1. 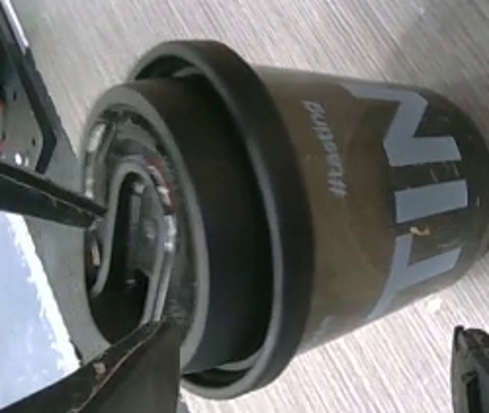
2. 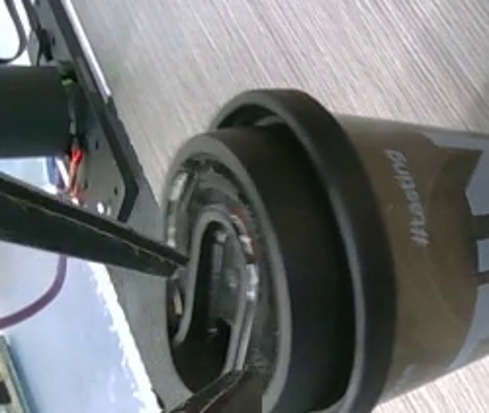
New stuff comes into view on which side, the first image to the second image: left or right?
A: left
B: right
A
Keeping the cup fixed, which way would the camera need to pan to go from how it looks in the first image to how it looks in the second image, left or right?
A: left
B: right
A
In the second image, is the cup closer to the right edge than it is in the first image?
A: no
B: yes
B
